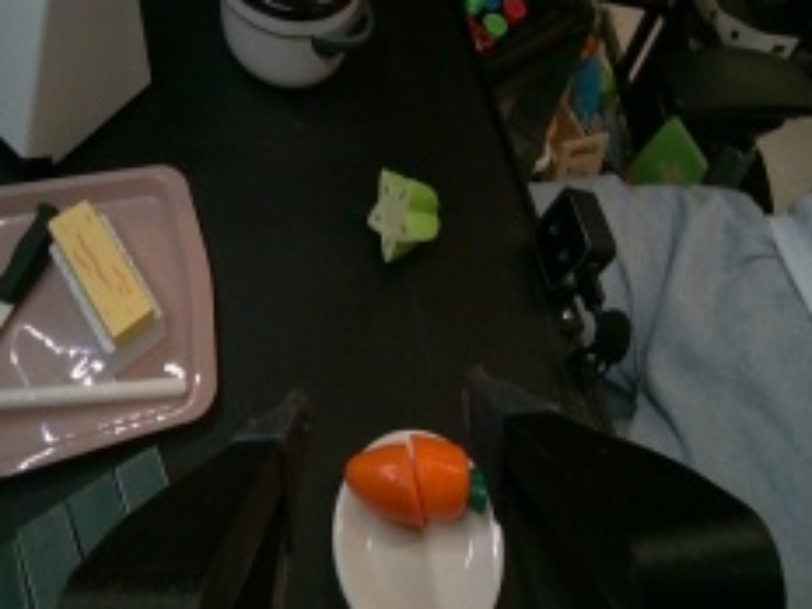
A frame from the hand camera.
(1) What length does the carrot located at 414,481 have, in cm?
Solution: around 6 cm
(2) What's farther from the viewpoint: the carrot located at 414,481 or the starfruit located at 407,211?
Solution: the starfruit
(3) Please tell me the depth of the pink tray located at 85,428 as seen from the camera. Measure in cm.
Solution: around 25 cm
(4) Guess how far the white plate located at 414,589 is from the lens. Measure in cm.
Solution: around 25 cm
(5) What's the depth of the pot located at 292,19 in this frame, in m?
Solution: around 0.33 m
